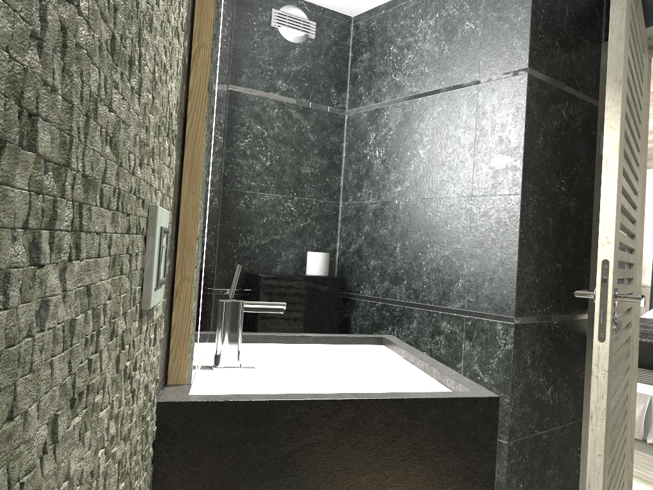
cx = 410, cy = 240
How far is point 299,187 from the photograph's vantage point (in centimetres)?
330

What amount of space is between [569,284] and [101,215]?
101 inches

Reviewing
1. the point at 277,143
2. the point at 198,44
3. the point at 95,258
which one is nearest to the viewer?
the point at 95,258

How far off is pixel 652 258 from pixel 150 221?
751 cm

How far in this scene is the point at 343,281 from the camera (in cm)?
339

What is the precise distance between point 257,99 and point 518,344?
6.42ft

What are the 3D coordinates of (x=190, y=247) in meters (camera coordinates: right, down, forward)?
(-0.41, 0.01, 1.03)

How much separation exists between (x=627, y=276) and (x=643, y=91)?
0.92 metres

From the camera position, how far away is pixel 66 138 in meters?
0.35

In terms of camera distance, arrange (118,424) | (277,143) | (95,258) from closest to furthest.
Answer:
(95,258), (118,424), (277,143)

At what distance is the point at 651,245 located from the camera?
7337 mm

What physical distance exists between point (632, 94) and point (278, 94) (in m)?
1.95

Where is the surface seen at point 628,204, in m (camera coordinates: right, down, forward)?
(0.86, -0.14, 2.18)

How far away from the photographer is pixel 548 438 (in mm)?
2682

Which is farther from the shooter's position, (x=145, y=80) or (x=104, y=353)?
(x=145, y=80)

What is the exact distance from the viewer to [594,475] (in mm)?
1796

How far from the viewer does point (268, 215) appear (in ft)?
10.5

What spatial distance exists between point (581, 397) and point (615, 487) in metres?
0.73

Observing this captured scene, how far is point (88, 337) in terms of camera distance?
44 cm

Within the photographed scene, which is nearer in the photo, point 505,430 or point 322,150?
point 505,430

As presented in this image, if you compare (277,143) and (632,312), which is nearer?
(632,312)

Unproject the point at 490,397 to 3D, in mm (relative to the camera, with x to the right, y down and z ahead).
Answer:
(155, 303, 1082)

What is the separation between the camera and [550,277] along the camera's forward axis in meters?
2.66
